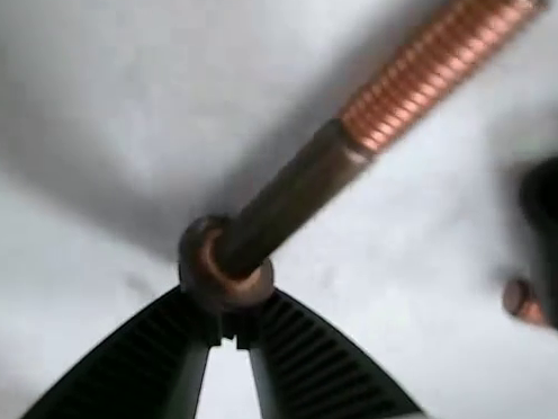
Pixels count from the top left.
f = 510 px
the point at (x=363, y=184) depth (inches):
3.9
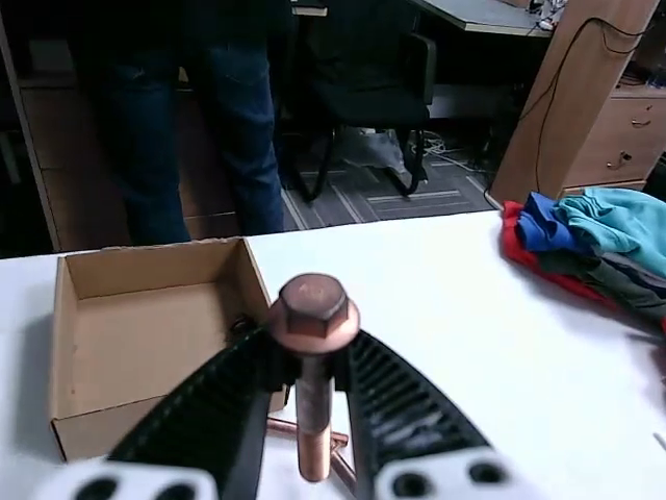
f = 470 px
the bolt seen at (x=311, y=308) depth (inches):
4.5
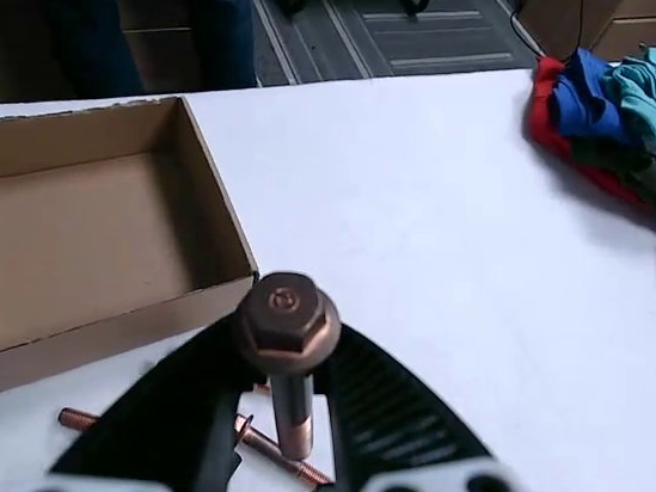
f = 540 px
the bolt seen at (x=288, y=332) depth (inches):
4.2
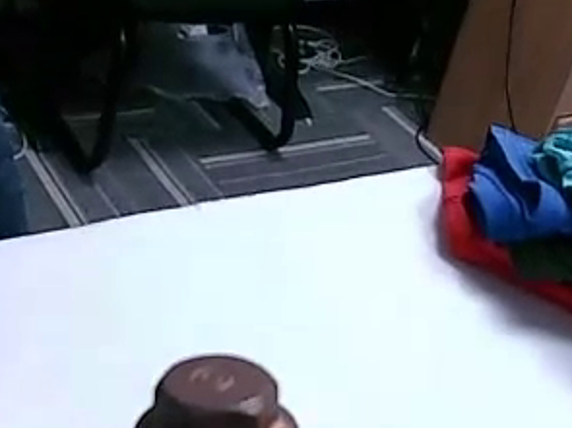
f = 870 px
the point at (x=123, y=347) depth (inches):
17.2
